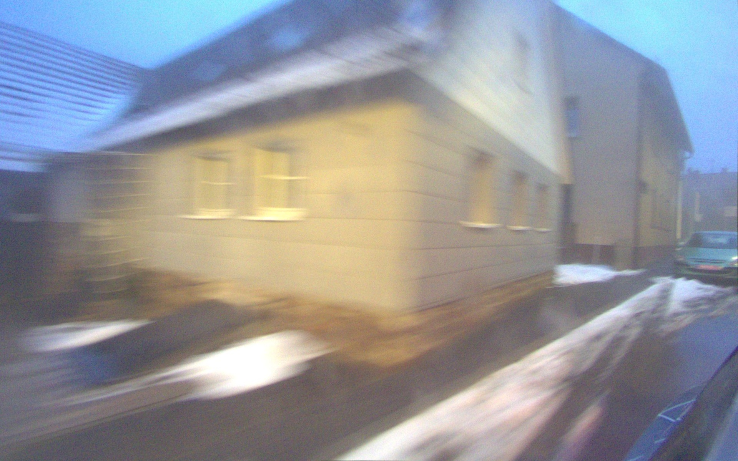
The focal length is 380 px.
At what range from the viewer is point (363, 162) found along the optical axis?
3.95 meters

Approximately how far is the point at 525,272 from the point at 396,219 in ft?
14.0

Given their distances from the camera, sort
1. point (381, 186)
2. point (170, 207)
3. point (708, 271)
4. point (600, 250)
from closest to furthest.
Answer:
1. point (381, 186)
2. point (170, 207)
3. point (708, 271)
4. point (600, 250)

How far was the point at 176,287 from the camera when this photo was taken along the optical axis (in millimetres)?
6162

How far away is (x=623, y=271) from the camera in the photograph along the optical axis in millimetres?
11735

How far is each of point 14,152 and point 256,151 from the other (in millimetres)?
8906

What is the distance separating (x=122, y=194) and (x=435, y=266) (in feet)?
19.1

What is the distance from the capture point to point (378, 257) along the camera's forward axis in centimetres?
377

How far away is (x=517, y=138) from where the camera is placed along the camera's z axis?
6.20 meters

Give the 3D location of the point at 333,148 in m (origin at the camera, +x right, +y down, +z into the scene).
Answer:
(-0.33, -0.82, 4.18)

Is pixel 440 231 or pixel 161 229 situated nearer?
pixel 440 231

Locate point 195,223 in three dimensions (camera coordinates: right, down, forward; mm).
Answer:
(-2611, -40, 5900)

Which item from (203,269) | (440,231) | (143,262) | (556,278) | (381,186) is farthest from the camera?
(556,278)

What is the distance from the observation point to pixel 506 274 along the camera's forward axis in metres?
5.95

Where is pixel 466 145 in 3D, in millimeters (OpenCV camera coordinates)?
(1223, -926, 4539)

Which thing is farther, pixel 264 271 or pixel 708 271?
pixel 708 271

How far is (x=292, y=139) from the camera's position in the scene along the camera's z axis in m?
4.70

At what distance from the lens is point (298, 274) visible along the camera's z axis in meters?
4.47

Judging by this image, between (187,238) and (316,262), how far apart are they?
287 centimetres

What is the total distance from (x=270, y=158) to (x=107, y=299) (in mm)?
4131

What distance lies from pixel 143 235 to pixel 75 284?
181 centimetres

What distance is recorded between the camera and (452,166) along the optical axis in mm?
4273

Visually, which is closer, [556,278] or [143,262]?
[143,262]
